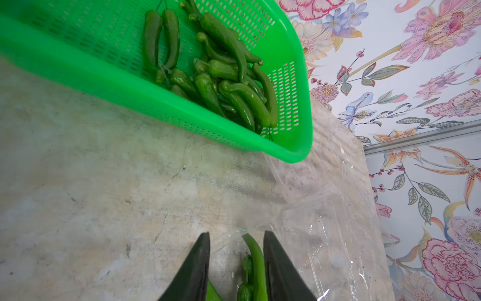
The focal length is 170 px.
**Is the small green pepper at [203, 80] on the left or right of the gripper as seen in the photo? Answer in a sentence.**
To grasp the small green pepper at [203, 80], the jaws have to slide left.

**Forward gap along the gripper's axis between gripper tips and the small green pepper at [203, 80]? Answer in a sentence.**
The small green pepper at [203, 80] lies ahead of the gripper tips, along the gripper axis, by 15.5 centimeters.

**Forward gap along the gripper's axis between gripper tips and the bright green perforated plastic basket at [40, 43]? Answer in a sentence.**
The approach depth from the fingertips to the bright green perforated plastic basket at [40, 43] is about 3.8 centimeters.

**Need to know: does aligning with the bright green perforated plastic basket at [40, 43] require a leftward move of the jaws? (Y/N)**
Y

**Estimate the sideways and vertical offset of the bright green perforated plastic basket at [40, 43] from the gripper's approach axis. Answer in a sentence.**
The in-plane displacement from the gripper axis to the bright green perforated plastic basket at [40, 43] amounts to 10.2 centimeters to the left and 9.3 centimeters up.

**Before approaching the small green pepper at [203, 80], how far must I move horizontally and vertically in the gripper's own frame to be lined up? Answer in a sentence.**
In the gripper frame, pointing the fingers straight at the small green pepper at [203, 80] calls for a shift of 4.3 centimeters to the left and 6.2 centimeters up.

